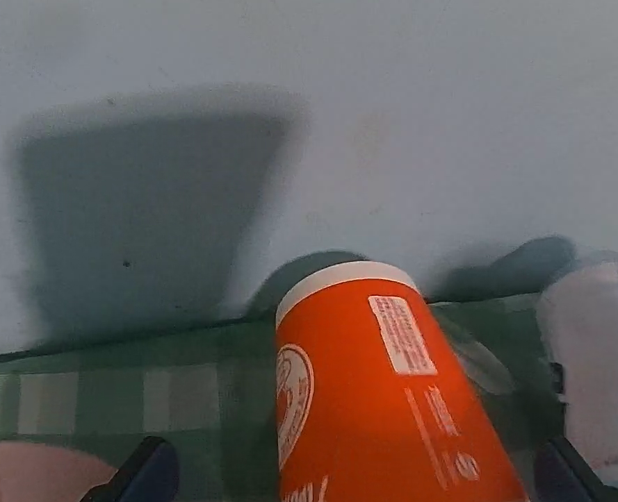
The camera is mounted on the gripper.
Which lies at the greater depth: the point at (157, 196) or the tipped orange paper cup at (384, 424)? Reply in plain English.
=> The point at (157, 196) is the farther one.
Which lies at the greater depth: the point at (499, 189) or the point at (169, 445)? Reply in plain English.
=> The point at (499, 189) is the farther one.
Say the depth of the point at (194, 326). Reply in plain English.
=> 20 centimetres or so.
Camera-to-point at (52, 347) range? Reply in plain English.
=> That's 19 centimetres.
